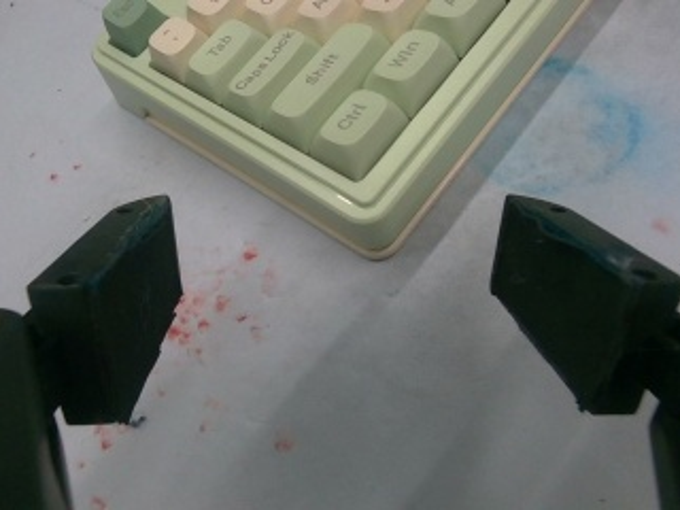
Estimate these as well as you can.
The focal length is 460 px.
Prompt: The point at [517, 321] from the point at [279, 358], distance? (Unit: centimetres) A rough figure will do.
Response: around 6 cm

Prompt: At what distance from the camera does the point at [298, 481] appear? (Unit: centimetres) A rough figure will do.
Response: around 11 cm

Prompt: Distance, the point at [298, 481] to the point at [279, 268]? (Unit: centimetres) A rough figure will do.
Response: around 6 cm

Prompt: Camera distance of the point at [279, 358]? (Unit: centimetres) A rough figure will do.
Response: around 13 cm

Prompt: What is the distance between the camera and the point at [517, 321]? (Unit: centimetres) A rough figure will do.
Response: around 11 cm

